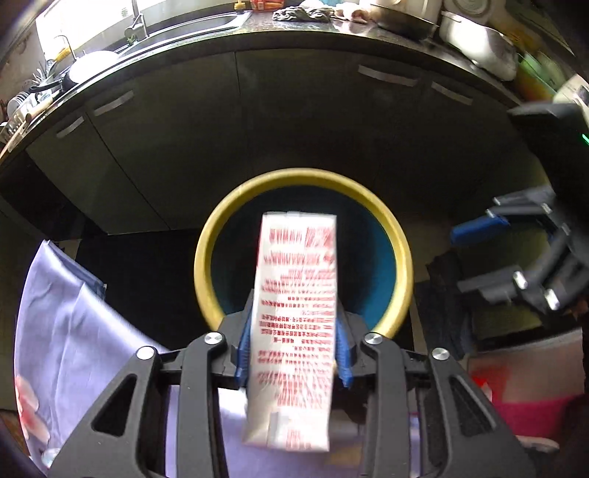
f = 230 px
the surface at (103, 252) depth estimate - 88 centimeters
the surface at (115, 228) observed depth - 82 centimeters
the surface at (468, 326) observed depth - 75 centimeters
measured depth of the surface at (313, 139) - 52 centimeters
